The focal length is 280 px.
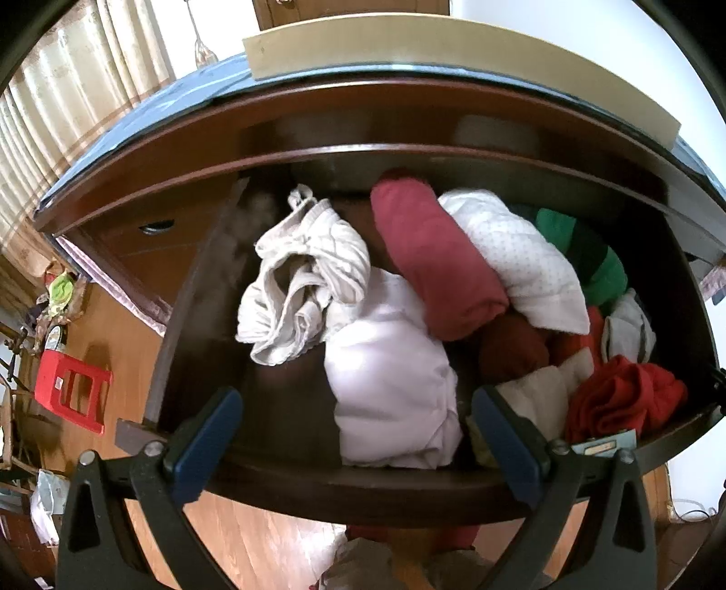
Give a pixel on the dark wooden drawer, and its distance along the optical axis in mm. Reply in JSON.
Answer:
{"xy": [363, 480], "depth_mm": 92}

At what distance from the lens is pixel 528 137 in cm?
14.1

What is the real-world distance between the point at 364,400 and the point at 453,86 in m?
0.199

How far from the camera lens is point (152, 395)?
11.0 cm

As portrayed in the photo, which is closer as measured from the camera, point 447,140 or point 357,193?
point 447,140

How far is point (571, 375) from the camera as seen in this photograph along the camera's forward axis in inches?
5.59

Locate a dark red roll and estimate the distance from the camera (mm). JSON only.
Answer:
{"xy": [430, 258], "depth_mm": 175}

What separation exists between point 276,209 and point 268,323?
12.2 cm

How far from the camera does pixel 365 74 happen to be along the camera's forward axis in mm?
130

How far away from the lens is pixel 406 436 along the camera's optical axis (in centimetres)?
14.3

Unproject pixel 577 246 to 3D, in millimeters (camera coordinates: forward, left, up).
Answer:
(196, -202, 57)

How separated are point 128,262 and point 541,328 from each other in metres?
0.591

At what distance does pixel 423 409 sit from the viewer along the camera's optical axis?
14.9cm

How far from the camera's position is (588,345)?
152 mm

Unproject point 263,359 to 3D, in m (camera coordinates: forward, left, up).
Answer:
(0.161, 0.057, -0.031)

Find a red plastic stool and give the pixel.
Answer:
(68, 390)

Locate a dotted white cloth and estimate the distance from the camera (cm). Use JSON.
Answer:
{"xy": [521, 258], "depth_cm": 15.7}

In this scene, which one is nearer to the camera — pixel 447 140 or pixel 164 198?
pixel 447 140

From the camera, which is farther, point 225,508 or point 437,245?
point 225,508

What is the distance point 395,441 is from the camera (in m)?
0.143

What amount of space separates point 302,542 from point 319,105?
2.951 feet
